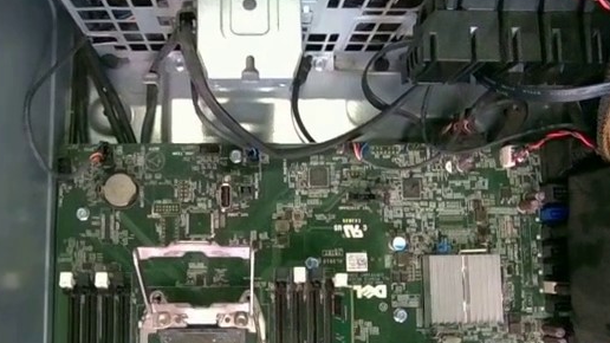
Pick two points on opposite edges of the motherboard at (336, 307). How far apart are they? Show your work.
Real span ≈ 30.0 cm
Edge pixels: (56, 299), (546, 314)
Apparent span = sqrt((546 - 56)^2 + (314 - 299)^2) = 490 px
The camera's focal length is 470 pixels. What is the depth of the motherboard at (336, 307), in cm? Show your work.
Distance = focal length * real span / apparent span = 470 * 30.0 / 490 = 28.8 cm
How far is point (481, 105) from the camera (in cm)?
28.1
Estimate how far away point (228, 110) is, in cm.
31.1
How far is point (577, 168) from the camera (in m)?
0.268
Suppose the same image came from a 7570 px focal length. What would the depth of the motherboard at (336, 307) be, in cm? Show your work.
Distance = focal length * real span / apparent span = 7570 * 30.0 / 490 = 463.5 cm
